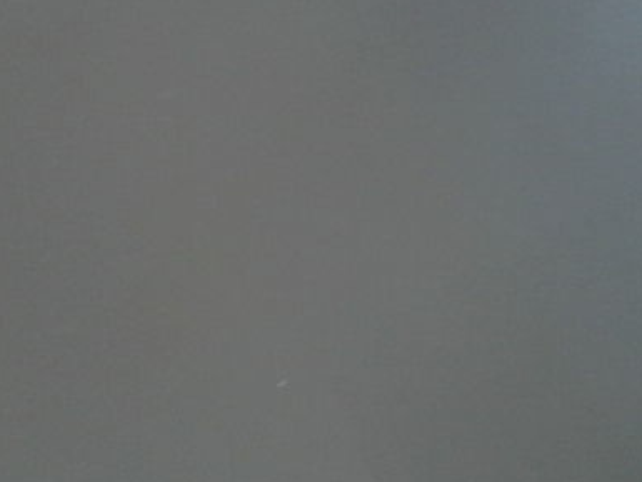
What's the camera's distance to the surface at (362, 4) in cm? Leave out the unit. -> 32.5
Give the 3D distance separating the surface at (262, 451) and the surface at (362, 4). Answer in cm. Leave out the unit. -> 19.0
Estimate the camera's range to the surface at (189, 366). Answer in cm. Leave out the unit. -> 32.1
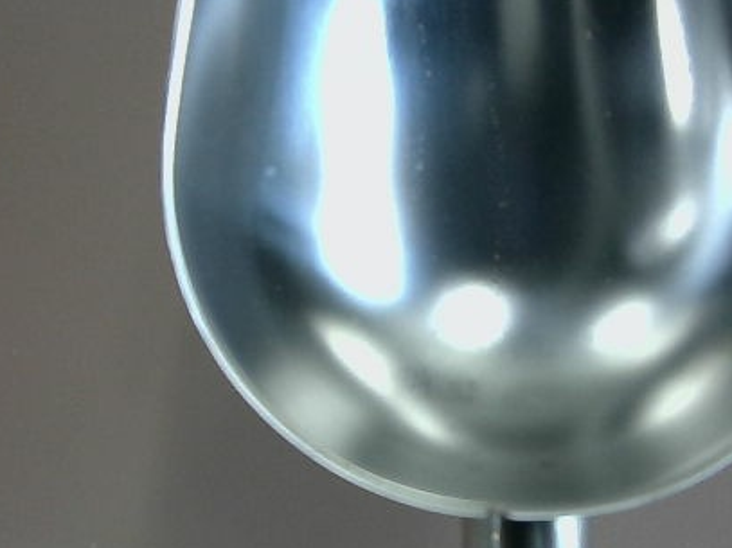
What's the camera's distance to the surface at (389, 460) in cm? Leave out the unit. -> 11.9
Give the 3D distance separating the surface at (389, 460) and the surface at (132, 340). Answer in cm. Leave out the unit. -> 18.6
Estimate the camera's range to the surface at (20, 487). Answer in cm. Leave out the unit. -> 29.6
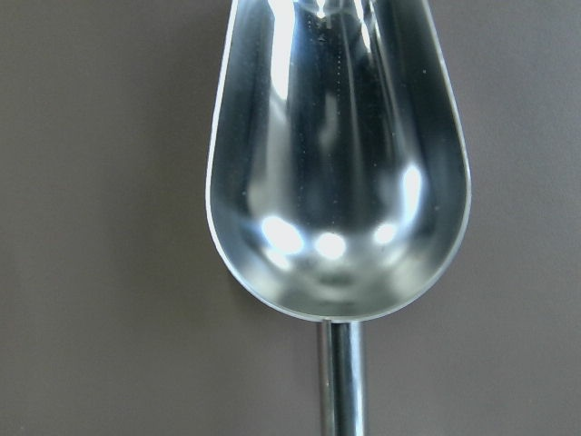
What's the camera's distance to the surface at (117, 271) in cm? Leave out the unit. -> 21.3
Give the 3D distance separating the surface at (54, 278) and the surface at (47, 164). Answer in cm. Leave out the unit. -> 5.8
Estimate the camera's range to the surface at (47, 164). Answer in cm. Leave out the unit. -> 20.9
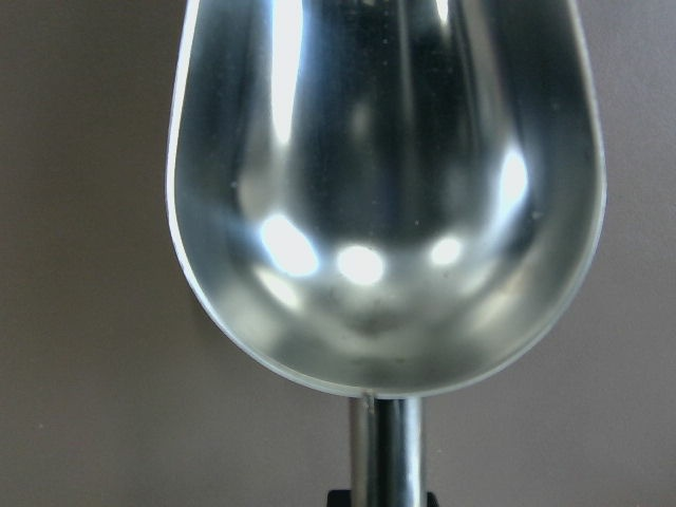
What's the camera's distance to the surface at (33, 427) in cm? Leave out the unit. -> 17.8
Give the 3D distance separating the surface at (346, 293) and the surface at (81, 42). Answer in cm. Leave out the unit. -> 10.9
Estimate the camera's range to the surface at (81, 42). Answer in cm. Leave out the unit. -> 14.4
